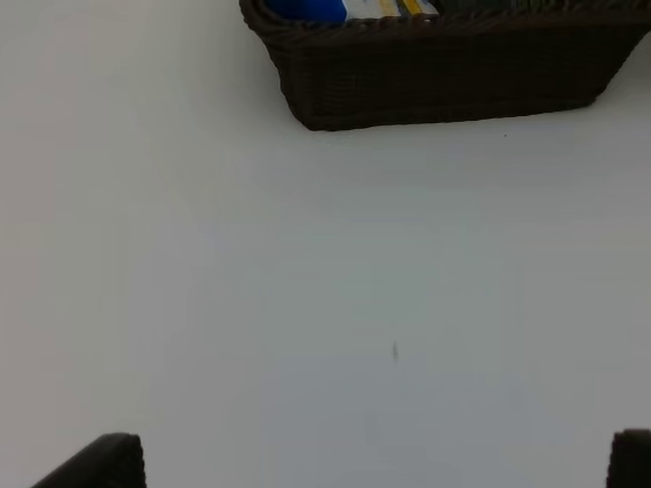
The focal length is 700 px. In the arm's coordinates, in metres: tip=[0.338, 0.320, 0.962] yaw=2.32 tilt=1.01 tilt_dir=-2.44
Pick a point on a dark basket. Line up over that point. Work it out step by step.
Dark basket: at (445, 76)
Going straight down, the gripper lands: below the image
Gap right in the image ≈ 0.075 m
Gap up in the image ≈ 0.344 m
Image right, in the arm's axes = (cos(yaw), sin(yaw)) = (cos(2.32), sin(2.32)) = (-0.681, 0.732)
Image up, in the arm's axes = (-sin(yaw), cos(yaw)) = (-0.732, -0.681)
Move = gap right × image right + gap up × image up = 0.075 × (-0.681, 0.732) + 0.344 × (-0.732, -0.681) = (-0.303, -0.179) m
Target = tip + move = (0.338, 0.320) + (-0.303, -0.179) = (0.035, 0.141) m
Distance to move = √((-0.303)² + (-0.179)²) = 0.352 m
Lined up before the move (within 0.02 m)? 0.352 ≥ 0.02, so no
